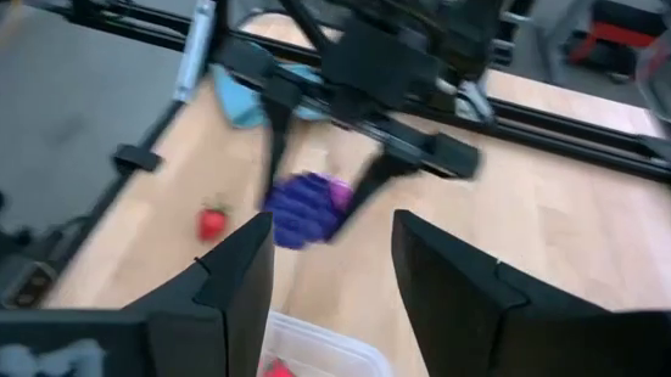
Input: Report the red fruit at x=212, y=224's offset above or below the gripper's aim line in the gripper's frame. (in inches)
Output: Down: 6.4 inches.
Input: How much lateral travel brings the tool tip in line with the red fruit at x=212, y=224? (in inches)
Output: Left: 4.0 inches.
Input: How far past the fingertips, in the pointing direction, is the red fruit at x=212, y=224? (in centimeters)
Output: 28.4 centimeters.
